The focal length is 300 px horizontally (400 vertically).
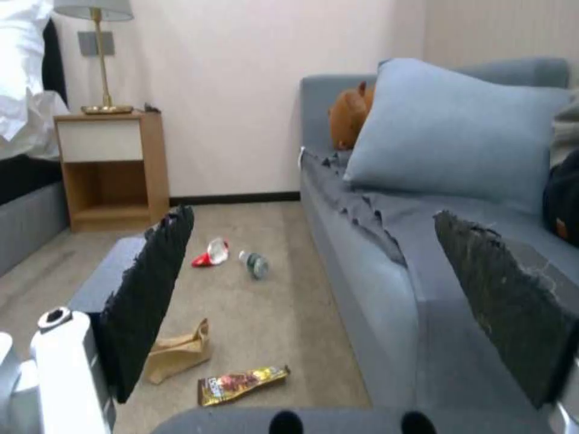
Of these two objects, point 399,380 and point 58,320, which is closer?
point 58,320

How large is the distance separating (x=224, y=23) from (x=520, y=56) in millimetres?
1433

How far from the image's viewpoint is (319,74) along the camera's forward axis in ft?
5.807

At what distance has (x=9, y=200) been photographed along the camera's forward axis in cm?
120.4

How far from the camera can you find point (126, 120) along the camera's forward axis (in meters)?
1.405

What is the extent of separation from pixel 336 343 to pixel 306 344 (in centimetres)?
8.6

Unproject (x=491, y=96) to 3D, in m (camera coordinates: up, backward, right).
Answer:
(0.249, -0.792, 0.549)

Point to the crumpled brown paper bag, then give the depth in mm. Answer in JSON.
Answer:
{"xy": [177, 353], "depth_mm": 727}

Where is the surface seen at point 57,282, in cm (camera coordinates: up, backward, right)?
(-18.2, -108.6, -86.8)

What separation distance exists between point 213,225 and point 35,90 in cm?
95.3

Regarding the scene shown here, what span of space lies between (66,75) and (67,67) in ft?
0.106

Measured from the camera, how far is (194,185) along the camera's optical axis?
183.7 cm

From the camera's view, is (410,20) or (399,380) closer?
(399,380)

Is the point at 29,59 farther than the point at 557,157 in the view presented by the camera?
Yes

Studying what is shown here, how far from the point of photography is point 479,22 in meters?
1.347

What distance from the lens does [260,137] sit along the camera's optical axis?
1823 millimetres

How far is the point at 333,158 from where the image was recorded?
1.046 m

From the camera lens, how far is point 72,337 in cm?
6.2
